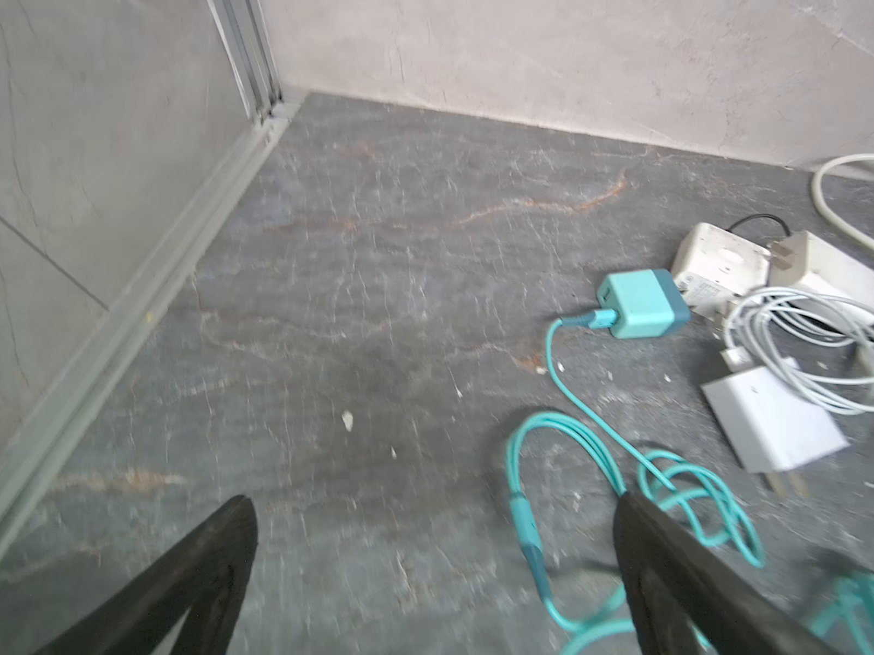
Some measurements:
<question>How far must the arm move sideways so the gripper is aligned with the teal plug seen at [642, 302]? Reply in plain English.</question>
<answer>The lateral offset of the teal plug seen at [642, 302] from the gripper fingertips is 14.1 centimeters right.</answer>
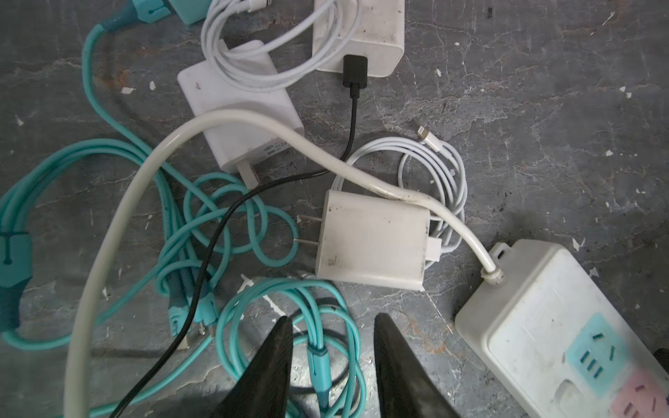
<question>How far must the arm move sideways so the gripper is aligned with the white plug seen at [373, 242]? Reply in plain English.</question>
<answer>The lateral offset of the white plug seen at [373, 242] from the gripper fingertips is 2.1 centimeters right.</answer>
